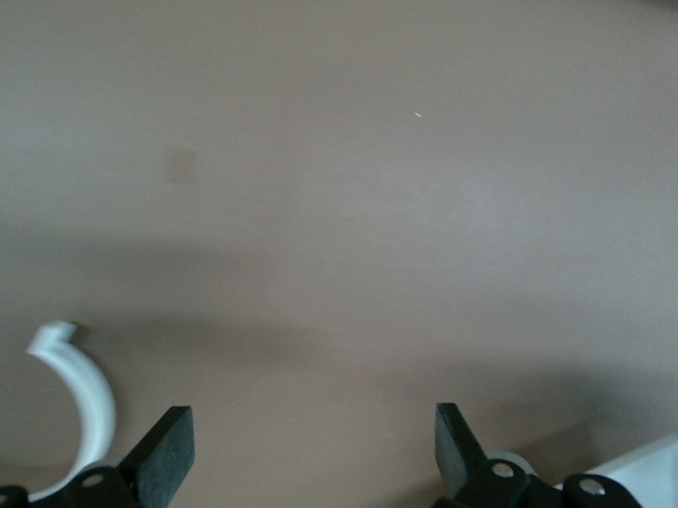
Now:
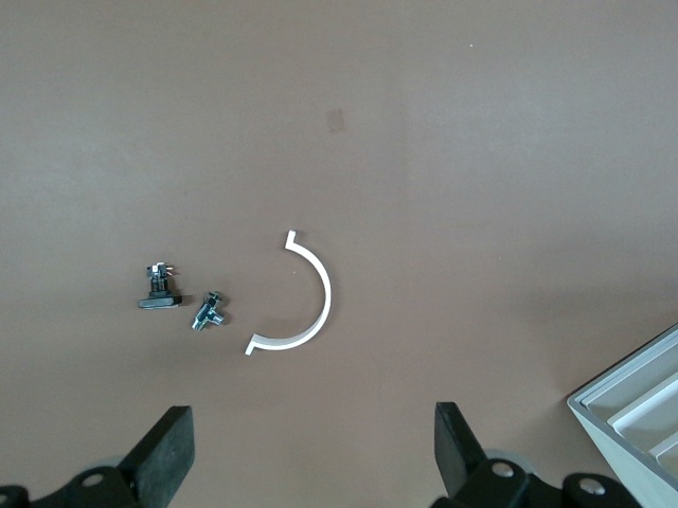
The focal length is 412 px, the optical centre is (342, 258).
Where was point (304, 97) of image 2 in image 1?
[139, 116]
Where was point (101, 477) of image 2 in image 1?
on the gripper
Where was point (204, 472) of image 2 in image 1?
out of view
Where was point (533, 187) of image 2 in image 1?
[460, 341]
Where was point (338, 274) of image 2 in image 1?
[129, 405]
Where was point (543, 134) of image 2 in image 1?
[491, 269]
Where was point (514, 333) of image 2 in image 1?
out of view
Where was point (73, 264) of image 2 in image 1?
out of view
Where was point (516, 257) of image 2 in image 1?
[413, 436]
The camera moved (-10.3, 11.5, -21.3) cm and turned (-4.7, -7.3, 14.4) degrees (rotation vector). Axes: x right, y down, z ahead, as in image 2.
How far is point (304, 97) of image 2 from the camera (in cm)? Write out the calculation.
In image 1: (139, 116)
Lens distortion: small
With the camera's turn undone = (139, 116) rotated by (4.7, 7.3, -14.4) degrees = (164, 134)
Parallax in x = 164 - 304 = -140 px
Pixels from centre = 164 - 342 = -178 px
Depth = (focal length * move right - pixels from centre * move ahead) / parallax = (412 * (-10.3) - (-178) * (-21.3)) / (-140) = (-4243.6 - 3791.4) / (-140) = -8035 / (-140) = 57.4 cm
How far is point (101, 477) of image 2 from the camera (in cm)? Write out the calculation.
In image 1: it moves with the camera, so can't triangulate
Depth by eye ≈ 10.4 cm
